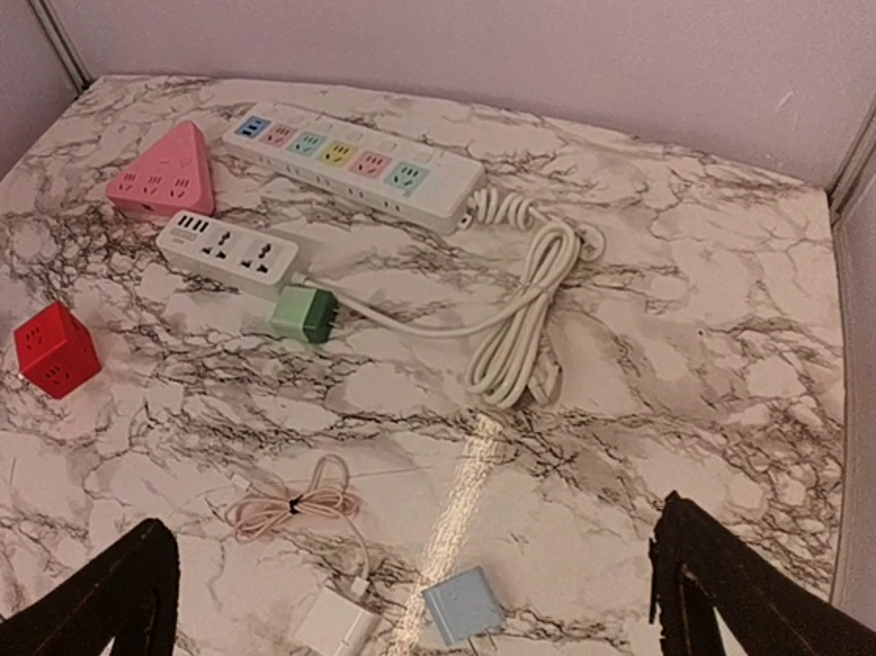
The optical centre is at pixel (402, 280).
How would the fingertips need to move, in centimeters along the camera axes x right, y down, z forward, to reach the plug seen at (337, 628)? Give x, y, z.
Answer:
(-4.2, 16.9, 20.1)
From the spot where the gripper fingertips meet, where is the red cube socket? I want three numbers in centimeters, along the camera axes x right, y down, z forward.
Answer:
(-30.9, 0.6, 31.8)
